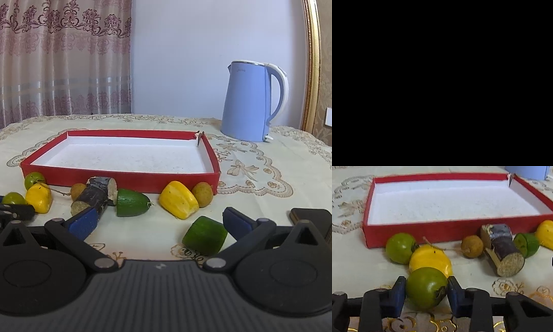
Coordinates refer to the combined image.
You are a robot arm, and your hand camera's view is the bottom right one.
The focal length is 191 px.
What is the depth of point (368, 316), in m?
0.074
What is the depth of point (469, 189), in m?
0.397
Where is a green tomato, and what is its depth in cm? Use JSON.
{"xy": [427, 288], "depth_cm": 13.4}
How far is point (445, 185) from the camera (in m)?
0.394
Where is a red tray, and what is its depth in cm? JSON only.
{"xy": [418, 235], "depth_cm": 23.1}
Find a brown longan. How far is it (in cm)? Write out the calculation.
Location: (472, 246)
Edge pixels: (470, 235), (473, 258)
Apparent size = √((473 − 470)² + (258 − 235)²) = 23 px
Physical size ≈ 2.6 cm
Distance = focal length × physical size ÷ apparent size = 191 × 2.6 ÷ 23 = 21.6 cm
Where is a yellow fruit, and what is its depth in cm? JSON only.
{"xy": [430, 261], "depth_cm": 18.4}
